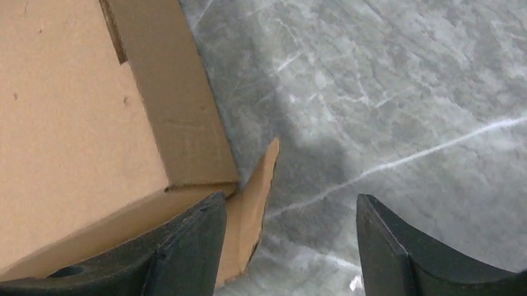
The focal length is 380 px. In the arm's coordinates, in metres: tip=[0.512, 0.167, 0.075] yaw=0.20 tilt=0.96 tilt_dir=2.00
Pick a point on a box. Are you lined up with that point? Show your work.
Box: at (77, 151)
Where the gripper would land if lowered vertically: (330, 195)
Gap right in the image ≈ -0.104 m
Gap up in the image ≈ 0.021 m
Image right, in the arm's axes = (cos(yaw), sin(yaw)) = (cos(0.20), sin(0.20)) = (0.980, 0.199)
Image up, in the arm's axes = (-sin(yaw), cos(yaw)) = (-0.199, 0.980)
Move = gap right × image right + gap up × image up = -0.104 × (0.980, 0.199) + 0.021 × (-0.199, 0.980) = (-0.106, 0.000) m
New position = tip + move = (0.512, 0.167) + (-0.106, 0.000) = (0.406, 0.167) m
Distance to move = √((-0.106)² + 0.000²) = 0.106 m
Lined up (within 0.02 m)? 0.106 ≥ 0.02, so no
